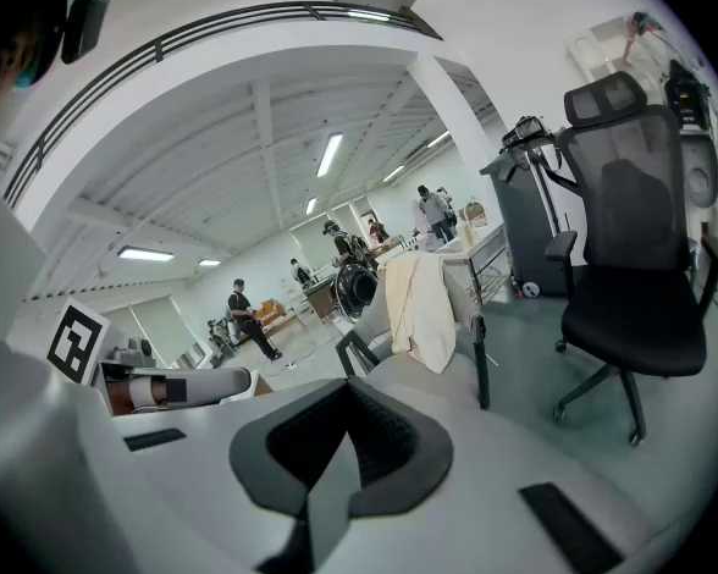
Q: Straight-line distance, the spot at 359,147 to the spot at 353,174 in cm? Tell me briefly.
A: Estimated: 128 cm.
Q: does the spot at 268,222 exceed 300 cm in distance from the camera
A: yes
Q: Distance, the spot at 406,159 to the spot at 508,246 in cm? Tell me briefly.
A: Roughly 494 cm.
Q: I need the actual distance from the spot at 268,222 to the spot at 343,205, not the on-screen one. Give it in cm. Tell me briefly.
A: Looks like 232 cm.
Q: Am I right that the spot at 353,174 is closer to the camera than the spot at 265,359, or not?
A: no
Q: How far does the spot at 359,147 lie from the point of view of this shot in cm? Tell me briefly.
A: About 325 cm.
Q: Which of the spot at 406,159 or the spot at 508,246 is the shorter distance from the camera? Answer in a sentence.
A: That's the spot at 508,246.
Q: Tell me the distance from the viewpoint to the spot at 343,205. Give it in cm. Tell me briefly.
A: About 542 cm from the camera.
